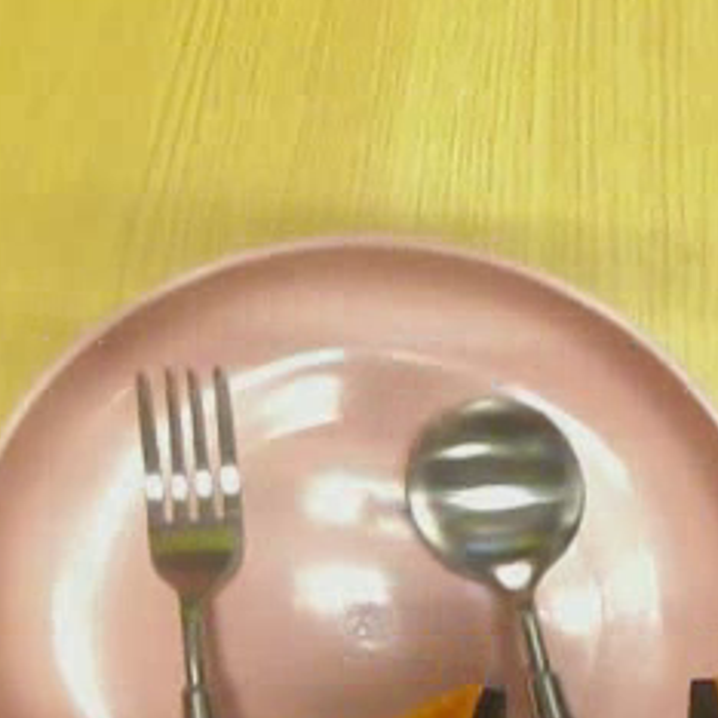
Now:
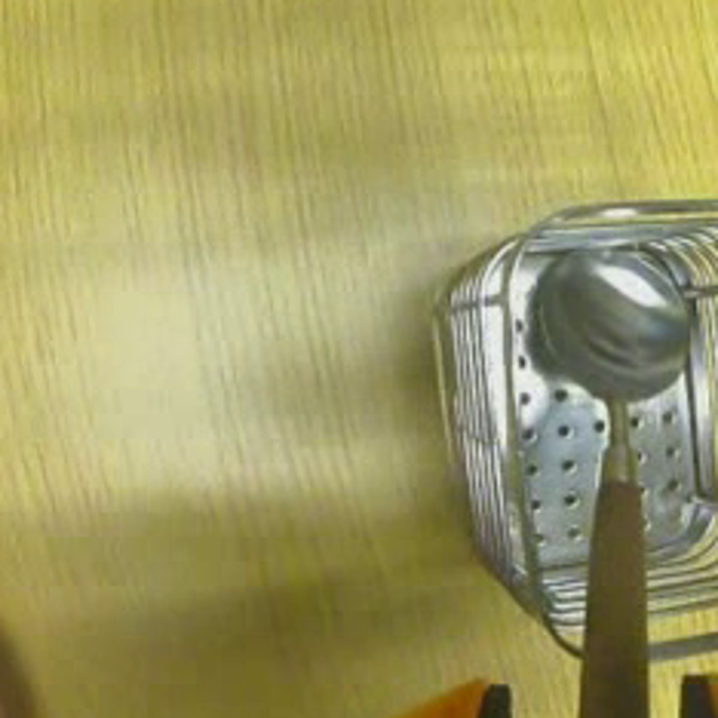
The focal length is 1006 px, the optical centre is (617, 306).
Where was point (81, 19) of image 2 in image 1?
out of view
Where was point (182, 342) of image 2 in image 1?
out of view
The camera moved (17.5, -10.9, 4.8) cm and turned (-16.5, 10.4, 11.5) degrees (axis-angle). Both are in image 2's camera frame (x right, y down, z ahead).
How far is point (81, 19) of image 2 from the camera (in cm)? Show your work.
Match in image 1: out of view, so can't triangulate
Depth by eye ≈ 26.6 cm
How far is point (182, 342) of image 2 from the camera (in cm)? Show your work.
Match in image 1: out of view, so can't triangulate
Depth by eye ≈ 26.9 cm
